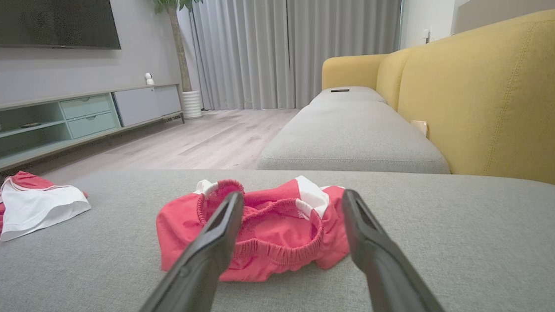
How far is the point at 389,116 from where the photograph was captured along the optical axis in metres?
1.058

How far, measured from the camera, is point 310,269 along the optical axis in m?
0.241

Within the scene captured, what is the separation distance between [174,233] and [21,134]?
7.533 ft

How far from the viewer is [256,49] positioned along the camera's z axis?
12.689 ft

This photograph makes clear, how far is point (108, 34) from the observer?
2545 mm

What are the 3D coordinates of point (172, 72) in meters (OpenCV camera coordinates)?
(-1.478, -1.164, 3.617)

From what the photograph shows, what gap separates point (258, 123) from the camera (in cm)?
295.8

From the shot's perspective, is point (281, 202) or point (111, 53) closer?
point (281, 202)

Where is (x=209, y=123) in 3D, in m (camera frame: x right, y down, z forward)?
(-0.847, -0.394, 3.153)

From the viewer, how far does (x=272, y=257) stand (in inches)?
8.30

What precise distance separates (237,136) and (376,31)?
2.493 meters

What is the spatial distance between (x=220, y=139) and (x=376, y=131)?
1.775 meters

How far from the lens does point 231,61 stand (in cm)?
401.4

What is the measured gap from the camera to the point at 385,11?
330.2cm

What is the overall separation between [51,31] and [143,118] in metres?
0.960

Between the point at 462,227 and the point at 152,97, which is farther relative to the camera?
the point at 152,97

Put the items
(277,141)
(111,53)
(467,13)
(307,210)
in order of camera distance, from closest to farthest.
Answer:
(307,210), (277,141), (467,13), (111,53)

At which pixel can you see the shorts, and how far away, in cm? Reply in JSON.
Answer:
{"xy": [278, 228], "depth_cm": 23.8}
